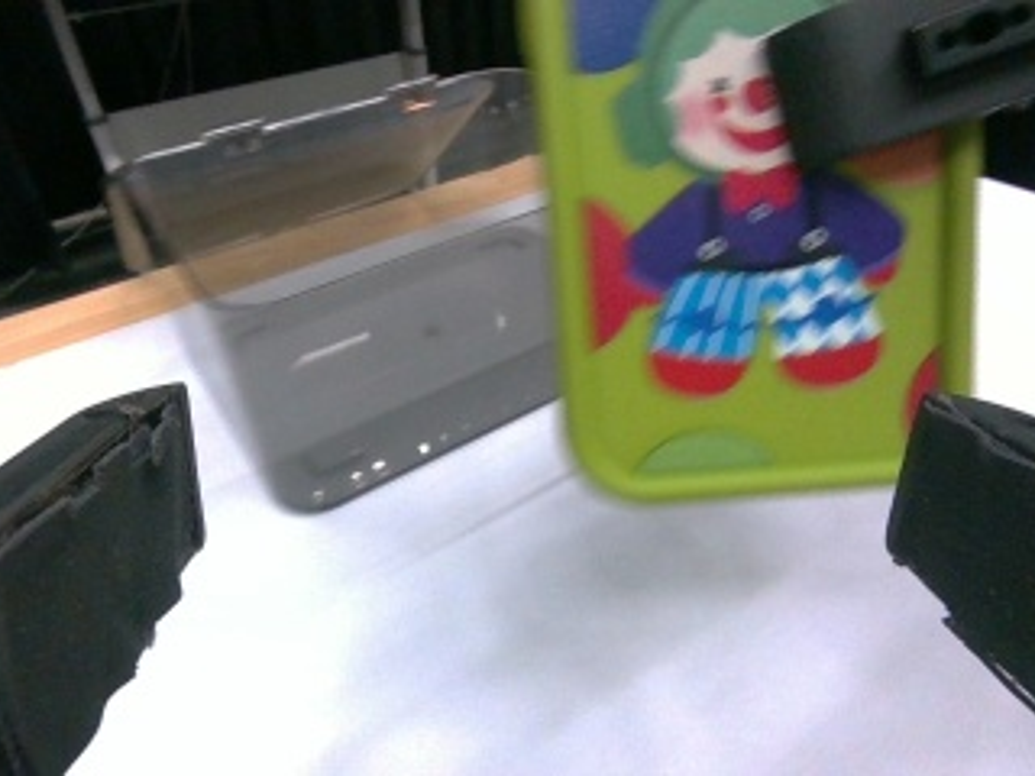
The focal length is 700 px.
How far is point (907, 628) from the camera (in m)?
0.230
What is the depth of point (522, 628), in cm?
23.8
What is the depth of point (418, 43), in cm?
171.1
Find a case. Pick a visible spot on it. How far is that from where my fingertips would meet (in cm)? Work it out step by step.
Where the fingertips would meet: at (538, 435), depth ≈ 11.4 cm
Case: at (768, 282), depth ≈ 12.8 cm
Forward = object depth − fingertip depth = 12.8 − 11.4 = 1.4 cm
Right of the fingertips ≈ 4.3 cm
Down from the fingertips ≈ -2.7 cm
Straight-line distance = √(forward² + right² + down²) = √(1.4² + 4.3² + (-2.7)²) = 5.3 cm
